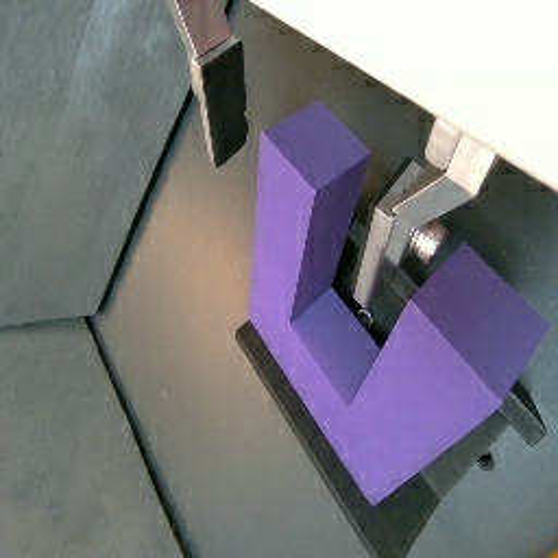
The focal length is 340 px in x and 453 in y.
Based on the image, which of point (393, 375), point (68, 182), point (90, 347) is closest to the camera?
point (393, 375)

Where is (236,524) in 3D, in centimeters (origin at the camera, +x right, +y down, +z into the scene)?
(-2.6, 13.3, 24.4)

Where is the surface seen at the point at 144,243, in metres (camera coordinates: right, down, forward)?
(-0.115, -0.024, 0.305)

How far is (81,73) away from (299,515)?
0.954ft

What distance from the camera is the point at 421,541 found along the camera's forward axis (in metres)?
0.18

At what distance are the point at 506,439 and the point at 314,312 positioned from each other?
0.335ft

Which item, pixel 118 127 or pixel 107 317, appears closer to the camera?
pixel 118 127

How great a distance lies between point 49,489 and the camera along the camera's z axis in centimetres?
27.6

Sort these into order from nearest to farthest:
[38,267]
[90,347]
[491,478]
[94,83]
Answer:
[491,478] < [94,83] < [38,267] < [90,347]

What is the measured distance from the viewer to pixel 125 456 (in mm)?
291

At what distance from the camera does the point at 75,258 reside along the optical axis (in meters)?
0.31

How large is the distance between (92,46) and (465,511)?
33.3 centimetres

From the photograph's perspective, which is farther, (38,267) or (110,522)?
(38,267)

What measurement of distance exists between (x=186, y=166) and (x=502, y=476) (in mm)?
258

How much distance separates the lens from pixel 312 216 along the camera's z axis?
12.2 centimetres

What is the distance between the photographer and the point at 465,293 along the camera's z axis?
10.1 centimetres

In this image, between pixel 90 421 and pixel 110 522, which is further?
pixel 90 421

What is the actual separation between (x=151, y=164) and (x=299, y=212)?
0.20 m

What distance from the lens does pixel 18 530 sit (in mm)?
262

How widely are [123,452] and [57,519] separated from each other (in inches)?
2.25

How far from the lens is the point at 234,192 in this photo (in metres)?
0.25

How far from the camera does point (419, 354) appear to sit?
10.3 cm

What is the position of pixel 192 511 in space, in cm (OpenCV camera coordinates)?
(-6.3, 13.8, 26.7)
